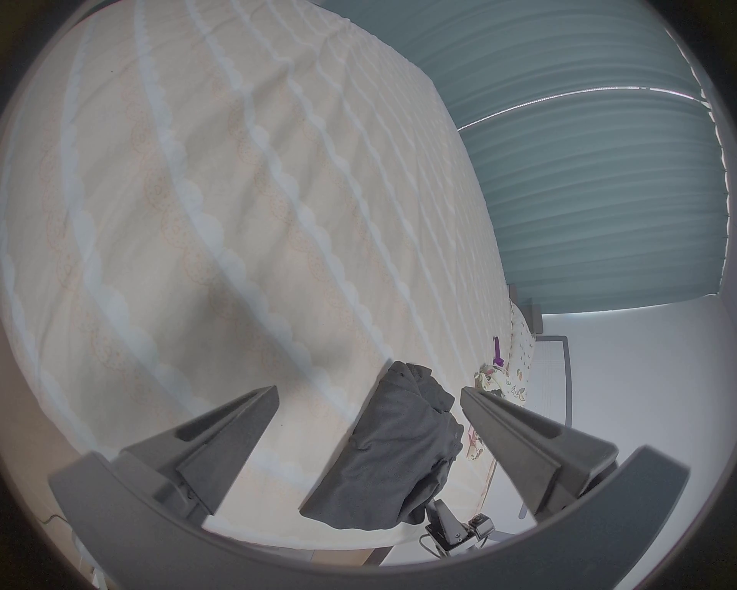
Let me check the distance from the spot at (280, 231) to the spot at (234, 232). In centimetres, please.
3.6 centimetres
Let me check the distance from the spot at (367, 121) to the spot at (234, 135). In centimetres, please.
20.7 centimetres
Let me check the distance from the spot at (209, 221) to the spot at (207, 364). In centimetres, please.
9.1 centimetres
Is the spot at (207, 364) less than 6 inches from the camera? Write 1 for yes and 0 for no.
1
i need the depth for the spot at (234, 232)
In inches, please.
4.7 inches
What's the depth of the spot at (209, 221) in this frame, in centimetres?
10.6 centimetres
